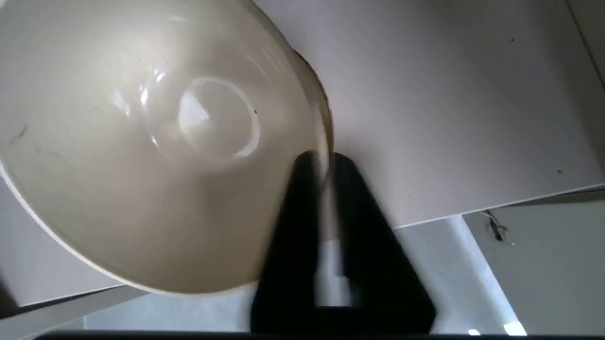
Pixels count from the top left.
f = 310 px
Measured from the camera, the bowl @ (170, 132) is 19.9 cm away.
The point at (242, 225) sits 18.0 cm from the camera.
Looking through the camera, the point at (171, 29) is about 16.6 cm away.
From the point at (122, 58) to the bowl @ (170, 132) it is 5.0 cm.
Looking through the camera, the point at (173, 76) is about 18.6 cm away.
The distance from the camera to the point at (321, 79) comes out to 19.5 cm.
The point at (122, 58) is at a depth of 17.1 cm.
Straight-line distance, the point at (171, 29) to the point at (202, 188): 9.4 cm.
